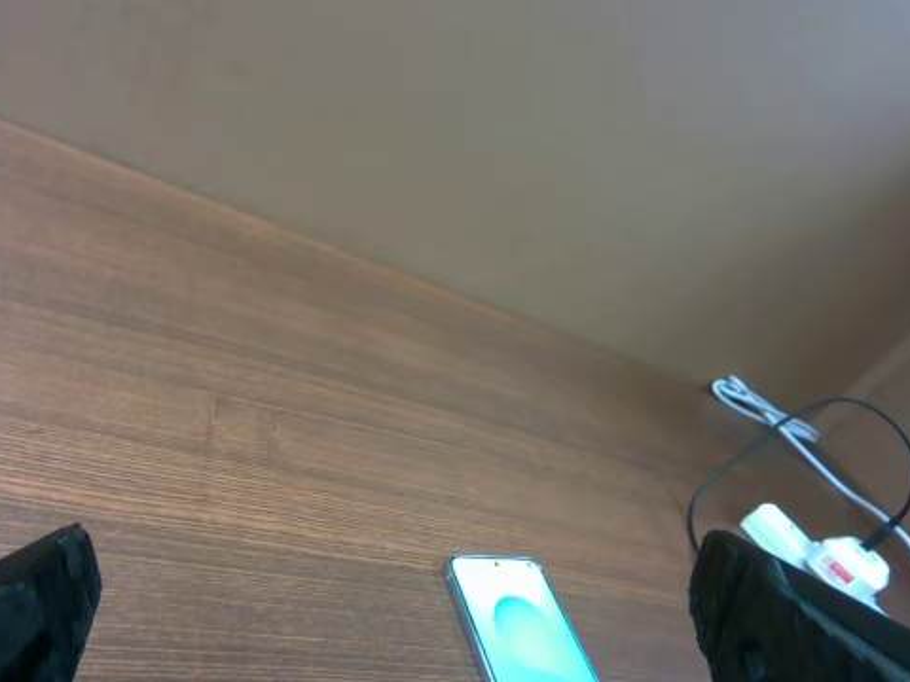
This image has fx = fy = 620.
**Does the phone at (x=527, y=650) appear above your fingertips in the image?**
no

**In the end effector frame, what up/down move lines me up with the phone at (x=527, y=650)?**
down: 21.5 cm

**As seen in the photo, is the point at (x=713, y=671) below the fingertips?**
yes

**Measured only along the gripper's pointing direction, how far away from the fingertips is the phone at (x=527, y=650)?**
about 14.7 cm

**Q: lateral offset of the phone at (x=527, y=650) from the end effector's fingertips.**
right: 6.5 cm

